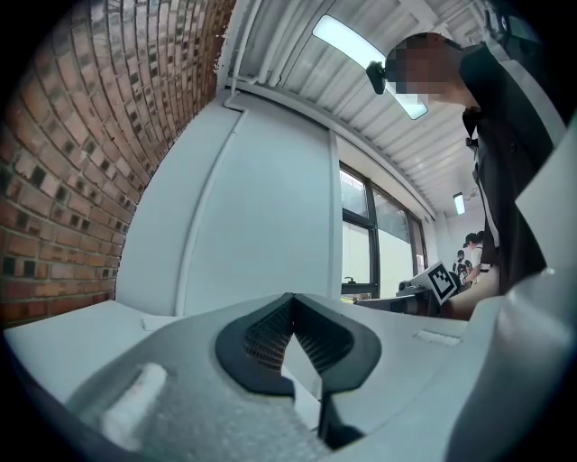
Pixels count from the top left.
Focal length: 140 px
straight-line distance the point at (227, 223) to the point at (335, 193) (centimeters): 87.2
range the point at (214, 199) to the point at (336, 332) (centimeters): 81.4
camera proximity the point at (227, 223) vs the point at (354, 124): point at (227, 223)
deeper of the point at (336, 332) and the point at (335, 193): point at (335, 193)
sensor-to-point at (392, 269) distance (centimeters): 183.4
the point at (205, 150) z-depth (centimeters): 74.4
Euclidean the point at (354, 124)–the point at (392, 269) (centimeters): 221.7
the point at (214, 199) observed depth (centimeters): 70.3
